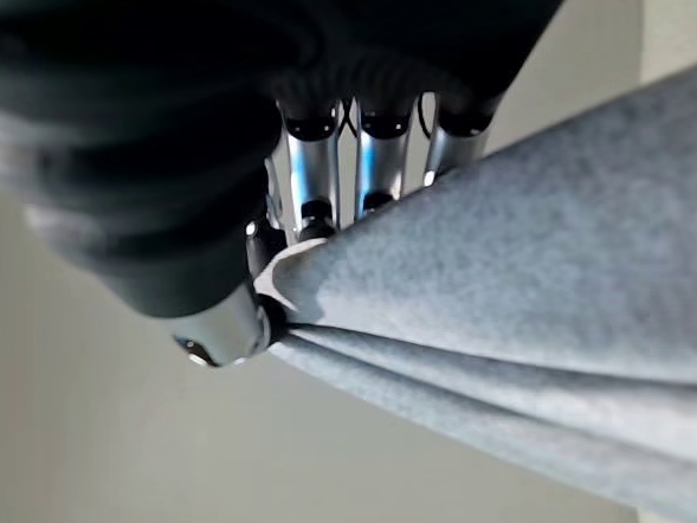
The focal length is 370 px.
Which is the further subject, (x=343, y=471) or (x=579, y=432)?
(x=343, y=471)

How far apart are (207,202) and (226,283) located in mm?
22

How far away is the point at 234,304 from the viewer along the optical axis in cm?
8.6

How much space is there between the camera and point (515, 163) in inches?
2.47

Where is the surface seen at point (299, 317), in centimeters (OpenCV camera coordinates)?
(-1.4, 1.6, 10.5)

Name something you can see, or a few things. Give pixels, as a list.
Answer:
- cloth (537, 296)

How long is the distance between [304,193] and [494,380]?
3.83 inches

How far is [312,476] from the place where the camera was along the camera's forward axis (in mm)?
560

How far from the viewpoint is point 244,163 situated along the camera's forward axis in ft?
0.208

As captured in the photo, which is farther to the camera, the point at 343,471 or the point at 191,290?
the point at 343,471

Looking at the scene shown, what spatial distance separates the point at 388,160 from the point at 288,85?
2.94 inches

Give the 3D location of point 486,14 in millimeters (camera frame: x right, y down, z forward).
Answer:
(23, -40, 64)

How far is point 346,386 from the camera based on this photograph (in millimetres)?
96

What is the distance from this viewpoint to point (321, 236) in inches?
5.83

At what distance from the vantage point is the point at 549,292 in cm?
6.1

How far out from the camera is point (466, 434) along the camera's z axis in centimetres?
8.0

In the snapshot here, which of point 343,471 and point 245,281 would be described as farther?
point 343,471
